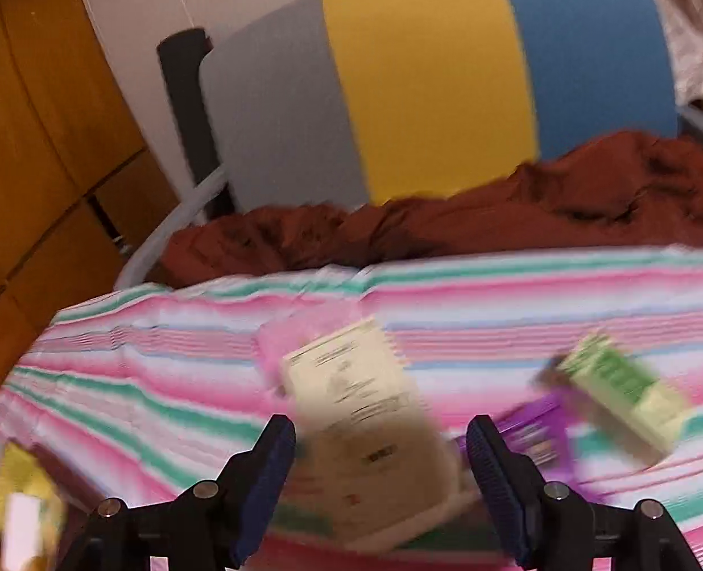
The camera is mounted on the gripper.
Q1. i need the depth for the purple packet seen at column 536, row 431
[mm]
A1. 120

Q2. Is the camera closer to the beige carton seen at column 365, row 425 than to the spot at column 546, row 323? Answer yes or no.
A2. Yes.

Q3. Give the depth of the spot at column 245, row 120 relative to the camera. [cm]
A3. 77.4

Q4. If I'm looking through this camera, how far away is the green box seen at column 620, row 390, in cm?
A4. 11.8

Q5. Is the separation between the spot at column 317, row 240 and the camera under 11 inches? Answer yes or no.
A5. No.

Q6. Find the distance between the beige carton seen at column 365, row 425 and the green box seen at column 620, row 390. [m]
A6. 0.117

